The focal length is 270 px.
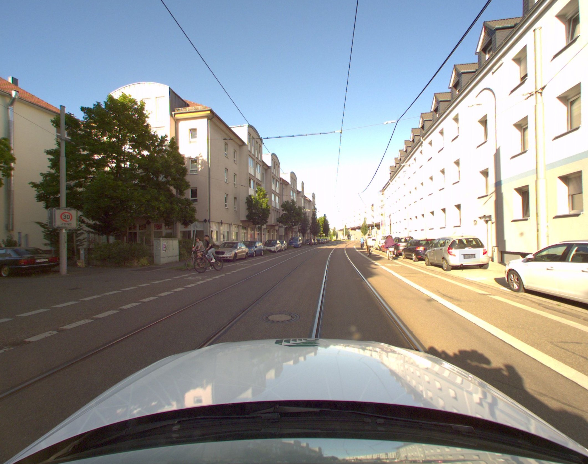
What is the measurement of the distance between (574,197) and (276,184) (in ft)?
128

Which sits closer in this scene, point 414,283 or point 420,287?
point 420,287

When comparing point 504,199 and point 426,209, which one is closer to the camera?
point 504,199

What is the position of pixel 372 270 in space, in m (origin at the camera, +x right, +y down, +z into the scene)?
(3.67, 1.77, 12.64)

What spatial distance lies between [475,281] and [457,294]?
2.93 meters

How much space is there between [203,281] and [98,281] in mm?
4531

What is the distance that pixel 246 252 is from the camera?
877 inches

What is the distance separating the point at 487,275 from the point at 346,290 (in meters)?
6.35

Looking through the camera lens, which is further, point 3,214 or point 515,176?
point 3,214

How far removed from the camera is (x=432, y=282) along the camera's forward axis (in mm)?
9348

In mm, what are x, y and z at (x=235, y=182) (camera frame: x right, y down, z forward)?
(-6775, -5652, 31307)

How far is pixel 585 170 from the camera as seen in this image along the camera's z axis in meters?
9.32

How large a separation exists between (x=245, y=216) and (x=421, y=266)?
70.7ft

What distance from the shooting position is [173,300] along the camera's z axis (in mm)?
6869

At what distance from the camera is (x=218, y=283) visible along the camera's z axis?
9.44 metres

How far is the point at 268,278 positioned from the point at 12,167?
83.7 ft

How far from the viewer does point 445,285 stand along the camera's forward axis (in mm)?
8611

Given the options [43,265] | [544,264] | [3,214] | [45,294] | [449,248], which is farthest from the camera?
[3,214]

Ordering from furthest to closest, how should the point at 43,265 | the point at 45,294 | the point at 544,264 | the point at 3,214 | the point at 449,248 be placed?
the point at 3,214 > the point at 43,265 > the point at 449,248 > the point at 45,294 > the point at 544,264

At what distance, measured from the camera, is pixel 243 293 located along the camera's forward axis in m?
7.58

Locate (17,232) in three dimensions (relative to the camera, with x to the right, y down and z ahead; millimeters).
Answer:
(-24913, 20, 24183)

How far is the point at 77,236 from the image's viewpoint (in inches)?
688

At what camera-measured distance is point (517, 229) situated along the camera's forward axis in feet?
42.0
